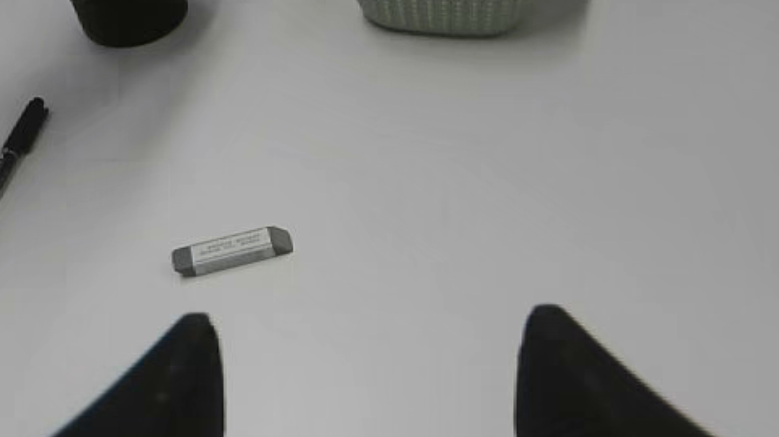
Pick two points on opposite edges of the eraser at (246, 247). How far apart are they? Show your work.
Real size: about 6.5 cm
Edges: (172, 266), (290, 237)
Size in pixels = sqrt((290 - 172)^2 + (266 - 237)^2) = 122 px
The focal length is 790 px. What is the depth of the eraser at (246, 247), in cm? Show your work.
Distance from the camera = focal length * real size / size in pixels = 790 * 6.5 / 122 = 42.1 cm
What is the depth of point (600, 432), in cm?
8.6
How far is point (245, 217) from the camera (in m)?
0.459
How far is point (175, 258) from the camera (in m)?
0.432
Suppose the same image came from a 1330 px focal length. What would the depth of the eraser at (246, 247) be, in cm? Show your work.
Distance from the camera = focal length * real size / size in pixels = 1330 * 6.5 / 122 = 70.9 cm
